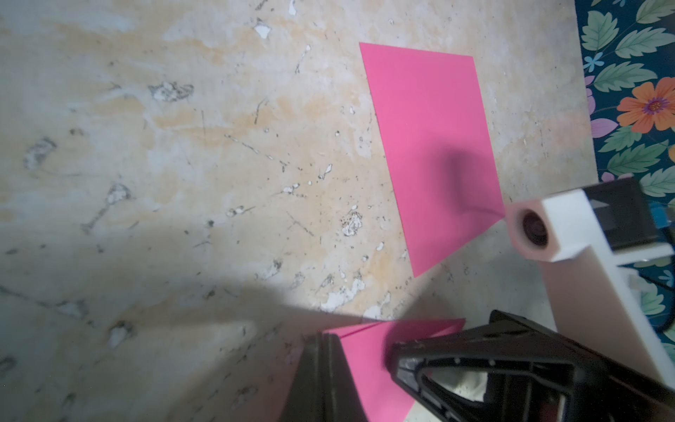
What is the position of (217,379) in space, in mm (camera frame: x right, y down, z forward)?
(-44, 63, 94)

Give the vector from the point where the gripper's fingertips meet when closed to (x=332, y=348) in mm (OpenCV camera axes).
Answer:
(2, -6, -12)

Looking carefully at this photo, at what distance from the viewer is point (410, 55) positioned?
0.175 m

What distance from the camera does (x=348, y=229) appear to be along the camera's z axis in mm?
133

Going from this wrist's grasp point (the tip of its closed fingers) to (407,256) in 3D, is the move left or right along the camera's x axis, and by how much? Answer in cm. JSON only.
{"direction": "right", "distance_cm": 5.4}

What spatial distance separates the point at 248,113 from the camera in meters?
0.109

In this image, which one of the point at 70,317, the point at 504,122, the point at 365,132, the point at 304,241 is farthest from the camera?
the point at 504,122

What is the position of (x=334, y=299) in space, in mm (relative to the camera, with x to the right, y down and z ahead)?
(4, 43, 125)

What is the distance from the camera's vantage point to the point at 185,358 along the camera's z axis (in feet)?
0.293

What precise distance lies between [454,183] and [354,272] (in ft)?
0.390

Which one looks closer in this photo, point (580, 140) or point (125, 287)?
point (125, 287)

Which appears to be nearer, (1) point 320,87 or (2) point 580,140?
(1) point 320,87

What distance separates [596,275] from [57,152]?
0.723 feet

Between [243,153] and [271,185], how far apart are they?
1.8 centimetres

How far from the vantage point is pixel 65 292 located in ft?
0.245

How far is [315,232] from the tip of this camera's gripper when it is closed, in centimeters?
4.9

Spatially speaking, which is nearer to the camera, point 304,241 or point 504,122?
point 304,241

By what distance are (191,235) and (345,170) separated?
0.272ft

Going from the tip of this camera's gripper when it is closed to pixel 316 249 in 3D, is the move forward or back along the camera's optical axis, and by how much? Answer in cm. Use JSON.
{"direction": "forward", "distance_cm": 2.7}

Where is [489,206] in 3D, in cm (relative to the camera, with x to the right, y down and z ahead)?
(15.1, -0.5, 21.8)

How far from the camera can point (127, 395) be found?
0.263 feet

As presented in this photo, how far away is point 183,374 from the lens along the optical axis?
0.291 ft

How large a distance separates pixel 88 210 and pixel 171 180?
0.085 feet

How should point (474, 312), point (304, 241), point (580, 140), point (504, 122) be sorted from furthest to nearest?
point (580, 140) > point (504, 122) > point (474, 312) > point (304, 241)

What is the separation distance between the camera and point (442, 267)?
174 mm

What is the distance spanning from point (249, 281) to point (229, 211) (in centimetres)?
3.0

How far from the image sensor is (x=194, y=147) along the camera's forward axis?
0.318 feet
